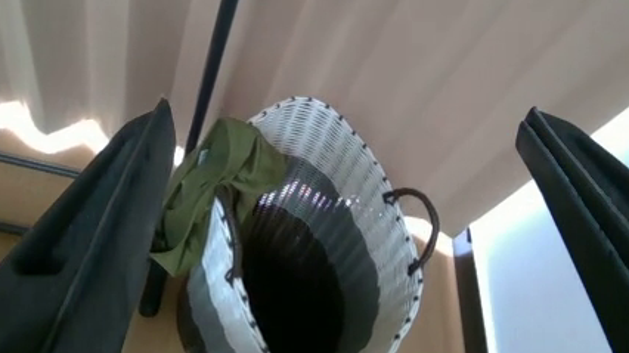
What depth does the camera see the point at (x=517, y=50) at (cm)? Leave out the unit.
95.5

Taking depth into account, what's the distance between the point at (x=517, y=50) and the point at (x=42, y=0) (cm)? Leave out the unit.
91.7

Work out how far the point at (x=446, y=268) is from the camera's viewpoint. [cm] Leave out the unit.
139.0

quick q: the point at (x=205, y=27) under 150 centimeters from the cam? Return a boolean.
True

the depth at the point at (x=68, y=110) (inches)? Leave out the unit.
42.7

